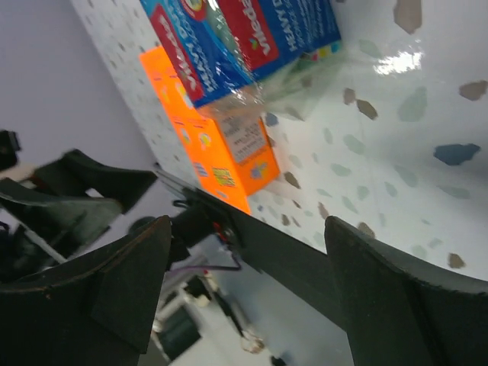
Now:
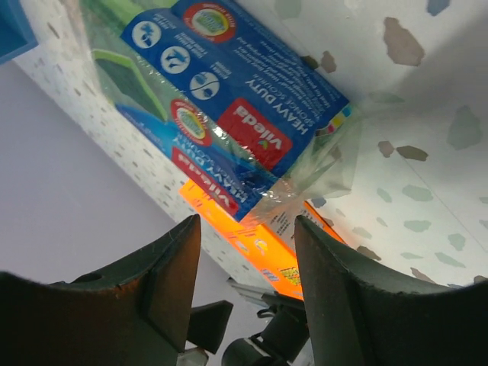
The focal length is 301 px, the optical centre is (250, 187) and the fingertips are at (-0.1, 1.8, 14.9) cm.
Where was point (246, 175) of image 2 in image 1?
[224, 67]
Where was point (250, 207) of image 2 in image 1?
[214, 99]
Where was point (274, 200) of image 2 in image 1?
[240, 100]
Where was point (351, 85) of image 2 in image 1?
[350, 23]
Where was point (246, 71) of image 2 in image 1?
out of view
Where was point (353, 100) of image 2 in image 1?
[344, 39]
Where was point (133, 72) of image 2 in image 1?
out of view
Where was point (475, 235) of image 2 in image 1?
[376, 192]
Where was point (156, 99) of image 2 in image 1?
out of view
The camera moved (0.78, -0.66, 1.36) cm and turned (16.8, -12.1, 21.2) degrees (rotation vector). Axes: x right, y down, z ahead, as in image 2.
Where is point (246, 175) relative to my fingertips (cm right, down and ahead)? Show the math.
Same point in image 1: (224, 67)
Lens distortion: small
Without the rotation = (224, 67) rotated by (-16.8, 12.1, -21.2) degrees = (263, 165)
Shift in x = 263 - 246 = 17 px
Pixels from centre = 263 - 250 = 13 px
Depth = (focal length * move right - pixels from centre * move ahead) / shift = (301 * 0.78 - 13 * 1.36) / 17 = (234.78 - 17.68) / 17 = 217.1 / 17 = 12.8 cm
Right of the camera = (x - centre x) * depth / focal length = (246 - 250) * 12.8 / 301 = -0.2 cm
Down from the camera = (y - centre y) * depth / focal length = (175 - 187) * 12.8 / 301 = -0.5 cm
From the fingertips = (right, down, depth) - fingertips = (-0.2, -0.5, 12.8) - (-0.1, 1.8, 14.9) = (-0.1, -2.3, -2.1) cm
If I closed now, would that point be between the fingertips? no
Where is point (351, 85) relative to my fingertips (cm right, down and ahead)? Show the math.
Same point in image 1: (350, 23)
Lens distortion: small
Without the rotation = (350, 23) rotated by (-16.8, 12.1, -21.2) degrees = (358, 82)
Shift in x = 358 - 351 = 7 px, too small to triangulate
Depth by eye ≈ 13.8 cm
Right of the camera = (x - centre x) * depth / focal length = (351 - 250) * 13.8 / 301 = 4.6 cm
Down from the camera = (y - centre y) * depth / focal length = (85 - 187) * 13.8 / 301 = -4.7 cm
From the fingertips = (right, down, depth) - fingertips = (4.6, -4.7, 13.8) - (-0.1, 1.8, 14.9) = (4.7, -6.5, -1.1) cm
If I closed now, would that point be between the fingertips? no
